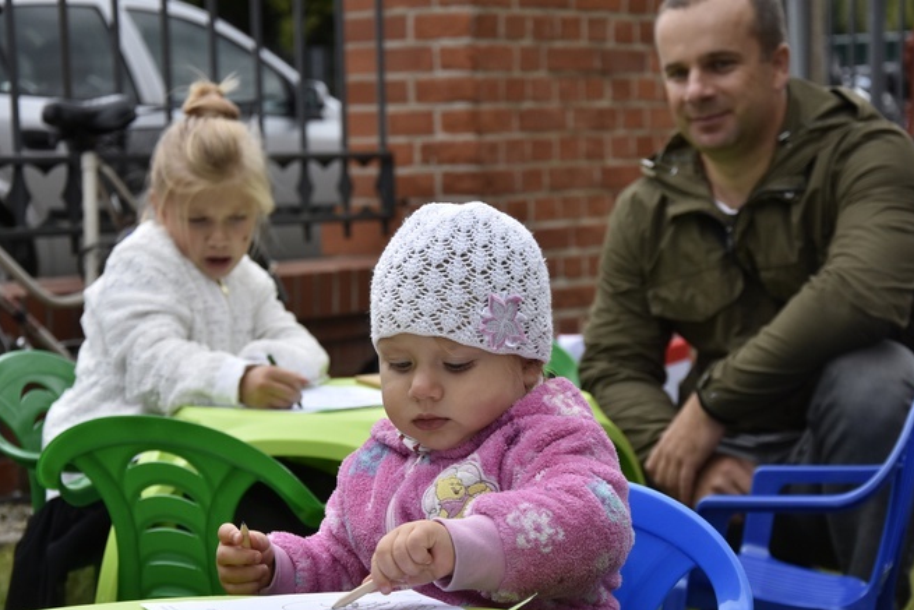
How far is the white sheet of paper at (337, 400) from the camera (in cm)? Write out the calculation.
Edge pixels: (293, 407), (381, 402)
Physical size ≈ 17.5 cm
Size in pixels = √((381 − 293)² + (407 − 402)²) = 88 px
Focal length ≈ 1670 px
Depth = focal length × physical size / size in pixels = 1670 × 17.5 / 88 = 332.1 cm
